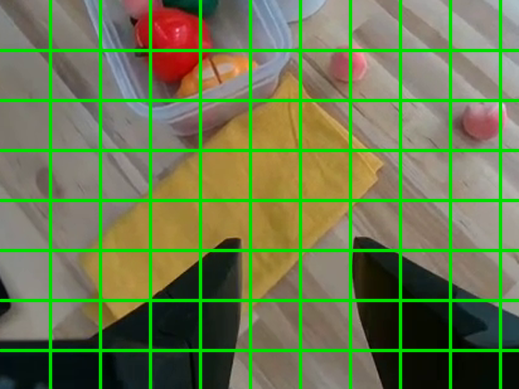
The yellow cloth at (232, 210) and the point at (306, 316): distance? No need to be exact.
10 centimeters

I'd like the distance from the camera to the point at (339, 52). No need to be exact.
34 centimeters

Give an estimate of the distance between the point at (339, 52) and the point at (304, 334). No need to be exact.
23 centimeters

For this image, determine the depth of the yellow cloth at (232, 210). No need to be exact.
33 centimeters

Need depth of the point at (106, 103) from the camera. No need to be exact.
36 centimeters

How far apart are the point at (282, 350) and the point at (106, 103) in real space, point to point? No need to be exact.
26 centimeters

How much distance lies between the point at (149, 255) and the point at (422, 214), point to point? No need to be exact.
22 centimeters

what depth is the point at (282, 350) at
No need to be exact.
31 centimeters

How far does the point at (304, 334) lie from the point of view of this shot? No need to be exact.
32 centimeters

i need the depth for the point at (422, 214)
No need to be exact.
33 centimeters

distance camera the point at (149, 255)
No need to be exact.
32 centimeters

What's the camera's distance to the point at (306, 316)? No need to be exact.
32 centimeters

